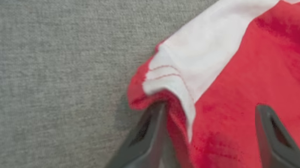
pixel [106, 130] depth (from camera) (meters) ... 0.109
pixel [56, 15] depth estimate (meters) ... 0.117
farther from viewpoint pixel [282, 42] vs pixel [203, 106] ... pixel [282, 42]
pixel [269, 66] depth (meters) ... 0.141
